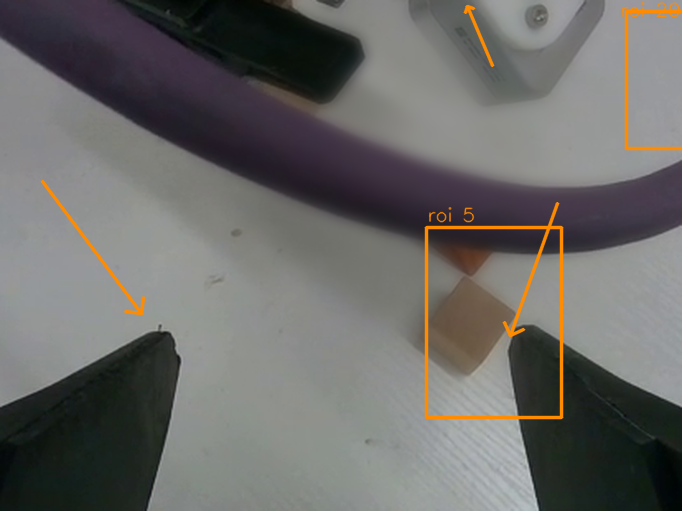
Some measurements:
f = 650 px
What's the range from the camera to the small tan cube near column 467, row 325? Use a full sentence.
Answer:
The z-distance from the camera to the small tan cube near column 467, row 325 is 29.3 cm.
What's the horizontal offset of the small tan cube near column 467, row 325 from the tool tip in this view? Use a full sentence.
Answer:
Lining my fingers up with the small tan cube near column 467, row 325 takes a sideways move of 5.1 cm to the right.
